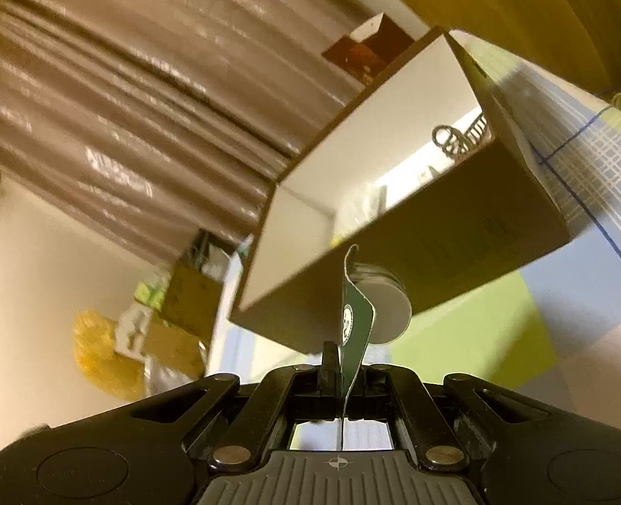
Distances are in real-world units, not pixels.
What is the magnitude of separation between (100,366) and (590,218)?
6.000 feet

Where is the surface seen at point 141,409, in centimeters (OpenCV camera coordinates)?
(-3.9, 3.5, 7.0)

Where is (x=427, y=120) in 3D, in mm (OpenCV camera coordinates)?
(142, -163, 410)

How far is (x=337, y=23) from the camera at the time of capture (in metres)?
1.208

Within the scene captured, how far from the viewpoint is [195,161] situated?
1633 millimetres

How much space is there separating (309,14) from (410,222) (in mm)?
1324

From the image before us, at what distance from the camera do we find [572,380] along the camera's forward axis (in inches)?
6.60

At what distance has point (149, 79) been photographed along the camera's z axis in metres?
1.332

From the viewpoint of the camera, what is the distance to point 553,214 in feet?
0.647

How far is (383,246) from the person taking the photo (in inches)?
9.66

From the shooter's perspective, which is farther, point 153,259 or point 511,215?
point 153,259

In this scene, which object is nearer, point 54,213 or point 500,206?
point 500,206

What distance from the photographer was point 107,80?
4.340ft

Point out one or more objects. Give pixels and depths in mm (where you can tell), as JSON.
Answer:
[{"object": "green carded pack", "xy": [355, 320]}, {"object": "box", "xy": [412, 229], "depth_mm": 227}]

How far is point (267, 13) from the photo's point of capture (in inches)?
47.62

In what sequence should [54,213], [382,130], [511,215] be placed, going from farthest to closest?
[54,213], [382,130], [511,215]

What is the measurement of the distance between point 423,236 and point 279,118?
56.62 inches

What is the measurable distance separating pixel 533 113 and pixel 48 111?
79.65 inches
